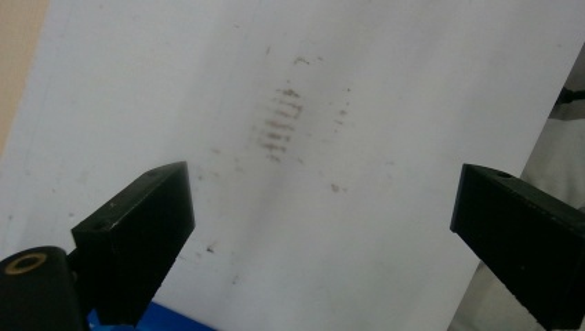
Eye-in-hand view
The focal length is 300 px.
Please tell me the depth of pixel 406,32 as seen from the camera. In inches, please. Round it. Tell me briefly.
Close to 11 inches.
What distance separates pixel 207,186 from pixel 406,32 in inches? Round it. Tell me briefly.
10 inches
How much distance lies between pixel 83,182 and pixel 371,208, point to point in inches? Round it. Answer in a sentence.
That's roughly 12 inches.
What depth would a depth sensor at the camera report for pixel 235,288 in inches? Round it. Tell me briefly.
About 12 inches.
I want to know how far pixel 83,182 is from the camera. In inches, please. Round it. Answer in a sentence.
The depth is 12 inches.
